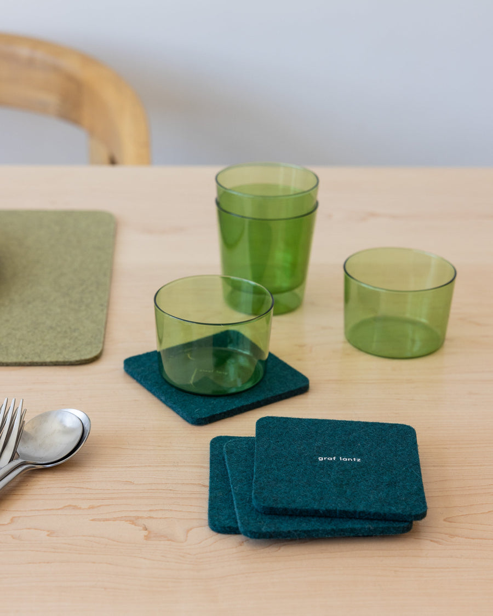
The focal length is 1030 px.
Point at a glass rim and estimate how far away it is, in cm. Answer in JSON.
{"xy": [223, 277], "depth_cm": 77.4}
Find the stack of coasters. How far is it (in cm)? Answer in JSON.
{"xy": [315, 479], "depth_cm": 62.5}
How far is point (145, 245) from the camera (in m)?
0.990
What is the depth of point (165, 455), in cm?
67.6
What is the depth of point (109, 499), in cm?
63.7
